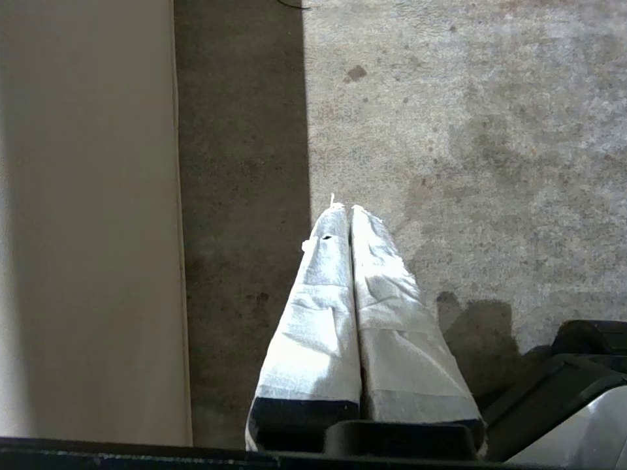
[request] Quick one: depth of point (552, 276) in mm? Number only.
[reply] 568
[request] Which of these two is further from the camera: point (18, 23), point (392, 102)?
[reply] point (392, 102)
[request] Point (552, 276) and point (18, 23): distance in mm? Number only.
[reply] 612
